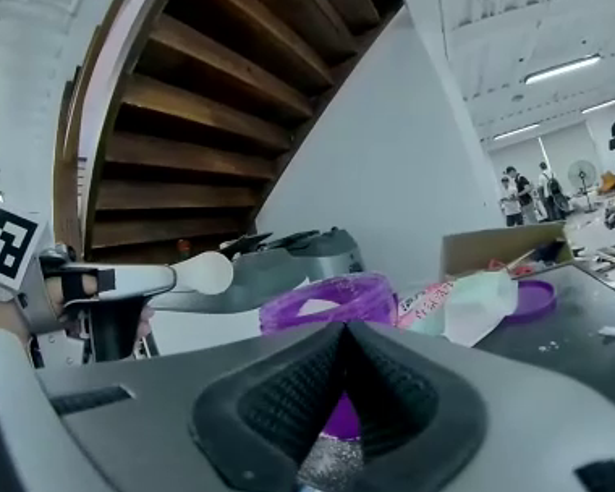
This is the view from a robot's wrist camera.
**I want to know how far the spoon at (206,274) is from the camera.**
About 27.0 cm.

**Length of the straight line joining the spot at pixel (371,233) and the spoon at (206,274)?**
About 145.3 cm.

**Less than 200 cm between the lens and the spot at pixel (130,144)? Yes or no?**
Yes.

